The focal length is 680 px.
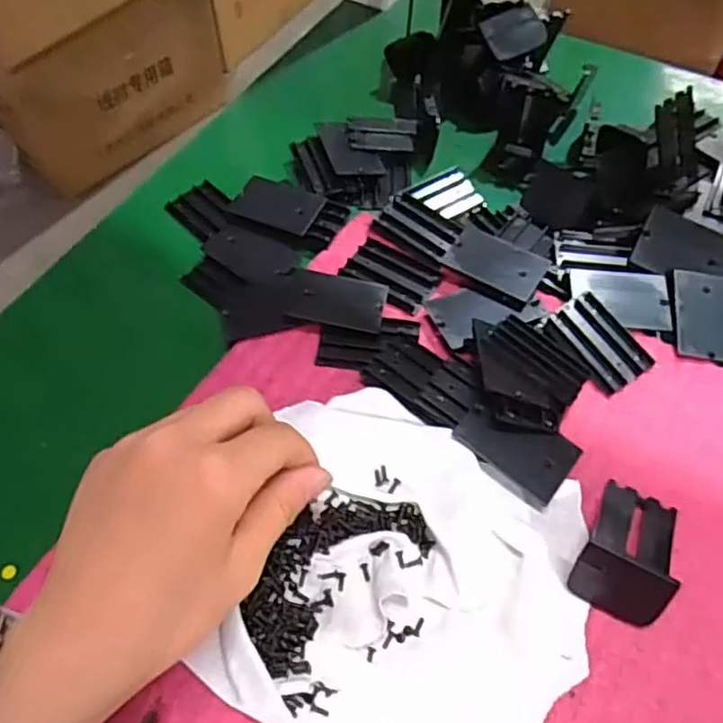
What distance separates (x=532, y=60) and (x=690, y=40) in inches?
41.89

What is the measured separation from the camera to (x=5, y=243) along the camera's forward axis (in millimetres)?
1500

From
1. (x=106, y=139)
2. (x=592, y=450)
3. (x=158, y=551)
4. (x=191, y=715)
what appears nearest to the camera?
(x=158, y=551)

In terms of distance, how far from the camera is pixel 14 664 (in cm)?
23.2

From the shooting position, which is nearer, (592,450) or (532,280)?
(592,450)

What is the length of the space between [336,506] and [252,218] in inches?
7.84

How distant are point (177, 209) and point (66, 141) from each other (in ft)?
3.713

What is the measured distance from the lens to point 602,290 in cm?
38.9

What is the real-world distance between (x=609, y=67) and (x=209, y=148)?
0.327 metres

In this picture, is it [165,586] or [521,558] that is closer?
[165,586]

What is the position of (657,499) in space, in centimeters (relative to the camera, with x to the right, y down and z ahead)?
(14.2, 6.6, 32.4)

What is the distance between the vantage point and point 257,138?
47.3 centimetres

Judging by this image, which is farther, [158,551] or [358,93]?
[358,93]

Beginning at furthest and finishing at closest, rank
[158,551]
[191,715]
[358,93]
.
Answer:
[358,93] → [191,715] → [158,551]

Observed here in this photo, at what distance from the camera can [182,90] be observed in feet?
5.187

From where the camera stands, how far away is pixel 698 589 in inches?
11.88

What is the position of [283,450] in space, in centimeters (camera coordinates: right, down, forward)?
(-3.1, 3.5, 27.1)

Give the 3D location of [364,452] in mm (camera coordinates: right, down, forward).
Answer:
(2, 45, 336)

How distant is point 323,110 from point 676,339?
29.4 cm

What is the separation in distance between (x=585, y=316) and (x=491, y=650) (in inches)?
7.21

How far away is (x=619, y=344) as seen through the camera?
368 millimetres

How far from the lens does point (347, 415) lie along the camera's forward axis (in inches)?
13.53

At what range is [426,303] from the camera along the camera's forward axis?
389mm
